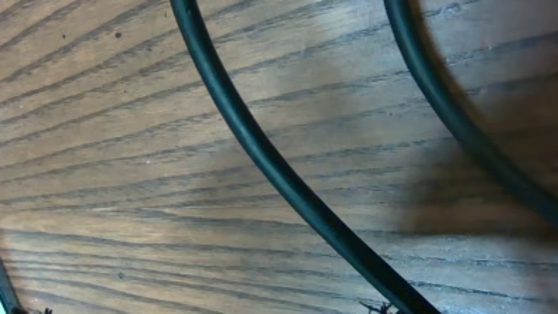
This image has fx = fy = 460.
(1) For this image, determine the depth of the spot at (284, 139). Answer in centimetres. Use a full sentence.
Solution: The spot at (284, 139) sits 12.3 cm from the camera.
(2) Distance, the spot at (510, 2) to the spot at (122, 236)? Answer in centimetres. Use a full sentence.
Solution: Measured in 3D, the distance from the spot at (510, 2) to the spot at (122, 236) is 13.2 cm.
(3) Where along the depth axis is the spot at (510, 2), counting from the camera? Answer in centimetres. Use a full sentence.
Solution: The estimated depth of the spot at (510, 2) from the camera is 9.7 cm.
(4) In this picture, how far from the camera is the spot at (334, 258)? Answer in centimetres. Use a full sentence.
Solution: The spot at (334, 258) appears at a camera distance of 12.9 cm.
